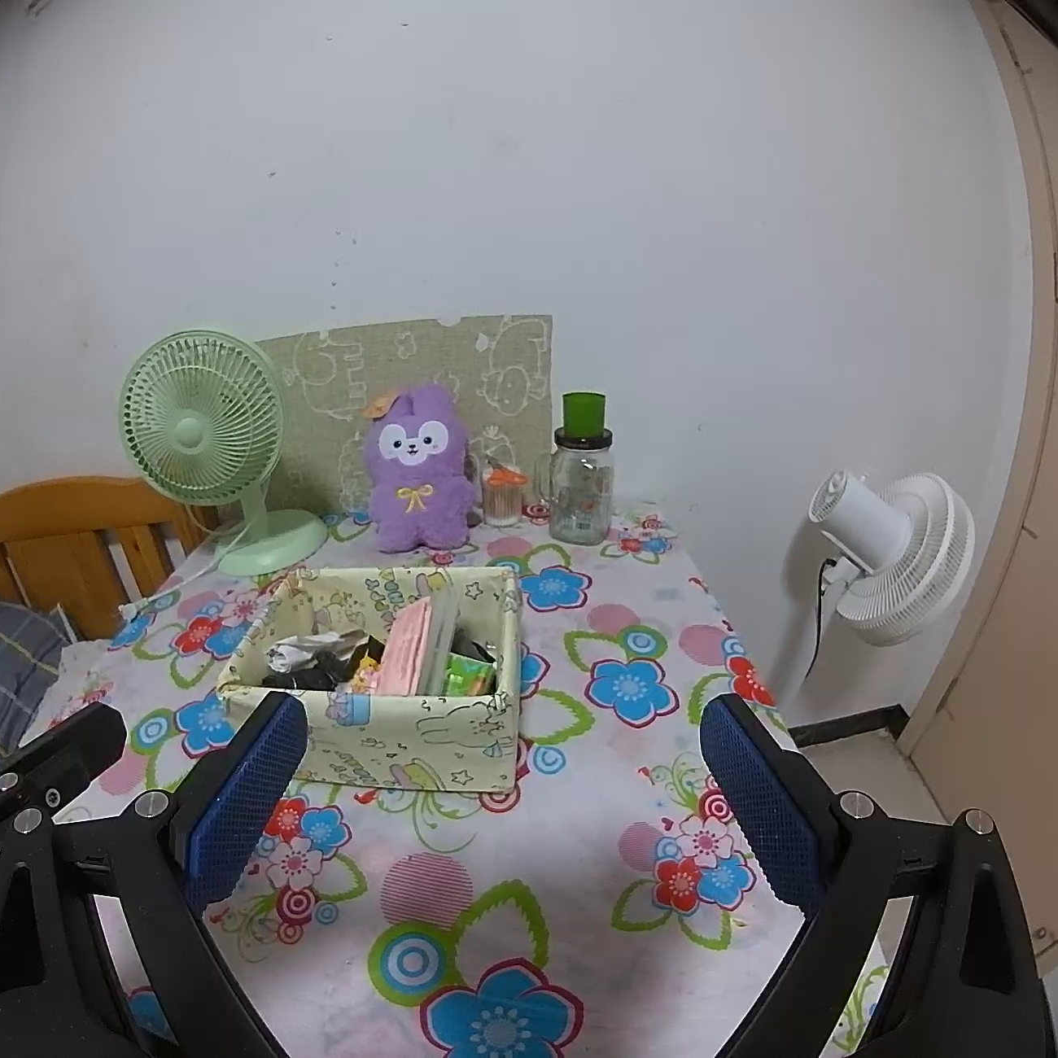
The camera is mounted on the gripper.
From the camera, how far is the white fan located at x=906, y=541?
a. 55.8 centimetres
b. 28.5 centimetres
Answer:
a
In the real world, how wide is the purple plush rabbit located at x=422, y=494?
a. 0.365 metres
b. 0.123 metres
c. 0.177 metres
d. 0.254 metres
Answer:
b
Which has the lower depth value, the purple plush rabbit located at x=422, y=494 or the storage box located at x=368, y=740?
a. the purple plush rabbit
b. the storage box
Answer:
b
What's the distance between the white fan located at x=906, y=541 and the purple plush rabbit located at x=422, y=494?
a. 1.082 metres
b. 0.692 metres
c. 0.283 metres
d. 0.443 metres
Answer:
b
